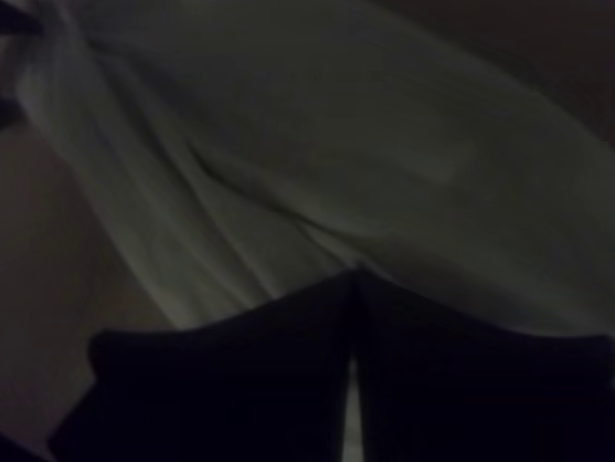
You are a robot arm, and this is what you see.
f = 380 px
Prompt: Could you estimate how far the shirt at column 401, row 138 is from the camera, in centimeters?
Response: Its depth is about 15.1 cm.

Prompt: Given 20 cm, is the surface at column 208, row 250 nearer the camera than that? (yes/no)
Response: Yes.

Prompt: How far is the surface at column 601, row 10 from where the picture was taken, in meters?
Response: About 0.128 m.

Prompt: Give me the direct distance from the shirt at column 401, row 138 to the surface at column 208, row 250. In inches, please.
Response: Around 3.8 in, point to point.

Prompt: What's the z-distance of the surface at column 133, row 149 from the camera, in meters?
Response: The camera is 0.189 m from the surface at column 133, row 149.

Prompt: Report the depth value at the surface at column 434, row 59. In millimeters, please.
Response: The depth is 153 mm.

